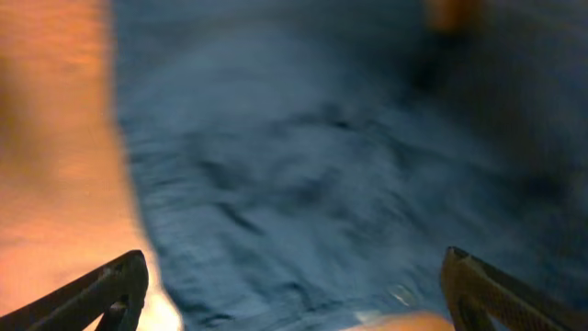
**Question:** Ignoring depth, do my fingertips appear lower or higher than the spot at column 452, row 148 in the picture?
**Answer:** Lower.

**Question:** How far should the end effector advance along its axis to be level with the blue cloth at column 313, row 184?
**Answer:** 7.2 inches.

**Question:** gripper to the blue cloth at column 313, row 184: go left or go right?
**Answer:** Right.

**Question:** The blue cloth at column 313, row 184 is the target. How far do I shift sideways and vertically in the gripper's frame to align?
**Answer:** Right: 0.8 inches, down: 2.6 inches.

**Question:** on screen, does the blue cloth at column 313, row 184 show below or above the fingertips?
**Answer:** Above.

